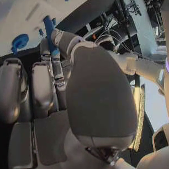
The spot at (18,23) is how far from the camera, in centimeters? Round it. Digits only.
11
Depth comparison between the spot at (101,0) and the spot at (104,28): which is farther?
spot at (104,28)
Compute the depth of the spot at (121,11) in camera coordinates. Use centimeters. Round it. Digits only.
43
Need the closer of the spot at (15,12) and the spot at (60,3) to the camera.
spot at (15,12)
